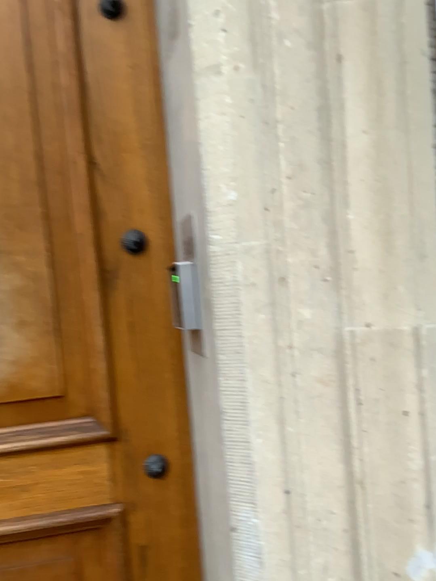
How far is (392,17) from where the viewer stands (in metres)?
0.78

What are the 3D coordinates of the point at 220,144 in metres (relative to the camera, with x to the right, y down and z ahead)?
(0.00, -0.18, 0.81)

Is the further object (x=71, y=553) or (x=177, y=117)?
(x=71, y=553)

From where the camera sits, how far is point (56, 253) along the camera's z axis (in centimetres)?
113

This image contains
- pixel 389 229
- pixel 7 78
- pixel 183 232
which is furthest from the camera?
pixel 7 78

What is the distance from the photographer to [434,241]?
31.9 inches

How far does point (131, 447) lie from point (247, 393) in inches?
16.4

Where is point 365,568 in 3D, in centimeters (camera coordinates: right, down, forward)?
(19, 36, 82)

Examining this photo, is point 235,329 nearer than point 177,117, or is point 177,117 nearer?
point 235,329

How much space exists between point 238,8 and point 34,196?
19.7 inches

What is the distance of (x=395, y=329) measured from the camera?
0.79 meters

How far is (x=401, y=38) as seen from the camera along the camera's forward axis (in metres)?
0.78

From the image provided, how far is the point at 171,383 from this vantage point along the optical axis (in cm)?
116

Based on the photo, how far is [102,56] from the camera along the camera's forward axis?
1133 millimetres

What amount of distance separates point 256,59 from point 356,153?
0.17m

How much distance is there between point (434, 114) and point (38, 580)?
101 cm

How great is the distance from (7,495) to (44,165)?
0.58m

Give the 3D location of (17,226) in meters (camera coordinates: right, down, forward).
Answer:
(-0.35, -0.11, 1.11)

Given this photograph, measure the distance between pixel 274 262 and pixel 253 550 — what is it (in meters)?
0.37

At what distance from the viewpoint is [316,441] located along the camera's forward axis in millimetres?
811

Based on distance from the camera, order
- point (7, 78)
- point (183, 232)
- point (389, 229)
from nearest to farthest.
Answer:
point (389, 229), point (183, 232), point (7, 78)

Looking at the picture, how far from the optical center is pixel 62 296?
3.71 ft

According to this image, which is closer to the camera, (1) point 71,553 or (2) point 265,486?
(2) point 265,486
